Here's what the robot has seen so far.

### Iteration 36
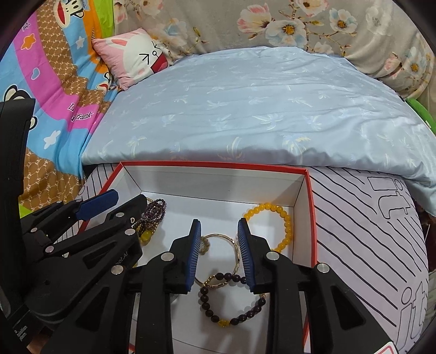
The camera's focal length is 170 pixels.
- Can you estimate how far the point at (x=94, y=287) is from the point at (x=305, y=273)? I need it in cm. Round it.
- They're about 10cm apart.
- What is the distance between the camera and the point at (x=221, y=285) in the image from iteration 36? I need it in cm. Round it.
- It's about 14cm away.
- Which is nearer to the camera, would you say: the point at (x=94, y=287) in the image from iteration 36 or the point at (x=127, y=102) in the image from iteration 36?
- Closer: the point at (x=94, y=287) in the image from iteration 36

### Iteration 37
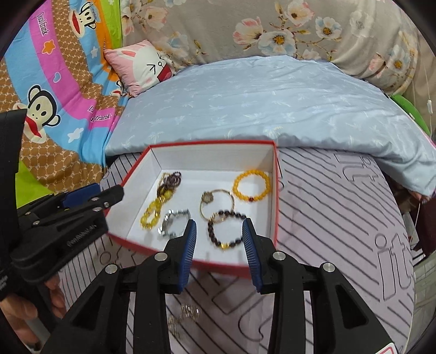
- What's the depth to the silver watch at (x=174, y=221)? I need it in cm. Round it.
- 25cm.
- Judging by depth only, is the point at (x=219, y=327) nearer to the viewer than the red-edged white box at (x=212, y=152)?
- Yes.
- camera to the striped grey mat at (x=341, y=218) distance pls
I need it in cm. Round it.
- I'd say 20cm.
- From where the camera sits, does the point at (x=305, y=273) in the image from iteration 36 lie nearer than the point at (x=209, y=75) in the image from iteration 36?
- Yes.
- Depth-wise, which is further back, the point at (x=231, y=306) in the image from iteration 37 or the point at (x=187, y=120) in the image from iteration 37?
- The point at (x=187, y=120) in the image from iteration 37 is farther.
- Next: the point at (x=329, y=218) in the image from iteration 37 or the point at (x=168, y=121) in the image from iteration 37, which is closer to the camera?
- It's the point at (x=329, y=218) in the image from iteration 37.
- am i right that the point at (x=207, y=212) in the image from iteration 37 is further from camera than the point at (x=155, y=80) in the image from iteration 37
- No.
